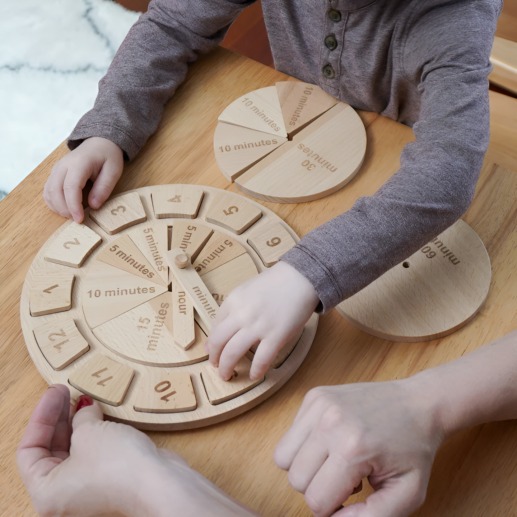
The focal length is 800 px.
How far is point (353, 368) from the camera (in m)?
0.695
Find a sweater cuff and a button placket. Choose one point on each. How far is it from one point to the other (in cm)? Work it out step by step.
Sweater cuff: at (104, 133), depth: about 81.1 cm
Button placket: at (331, 49), depth: about 88.8 cm
Offset across the image: about 26.0 cm
Depth offset = 88.8 - 81.1 = 7.7 cm
Distance = sqrt(offset across the image^2 + depth offset^2) = sqrt(26.0^2 + 7.7^2) = 27.1 cm
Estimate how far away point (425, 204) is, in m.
0.714
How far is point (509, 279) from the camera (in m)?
0.736
